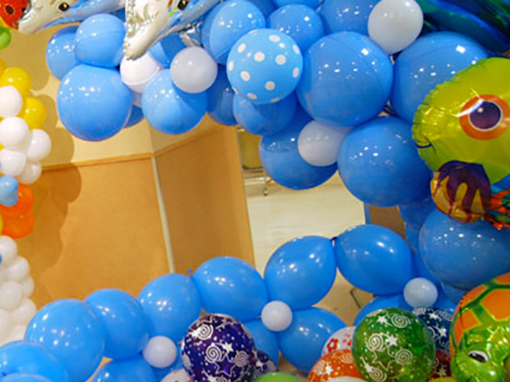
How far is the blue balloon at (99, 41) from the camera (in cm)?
251.2
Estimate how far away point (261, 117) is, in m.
2.28
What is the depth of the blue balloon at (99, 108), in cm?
251.4
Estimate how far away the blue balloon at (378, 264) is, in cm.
298.8
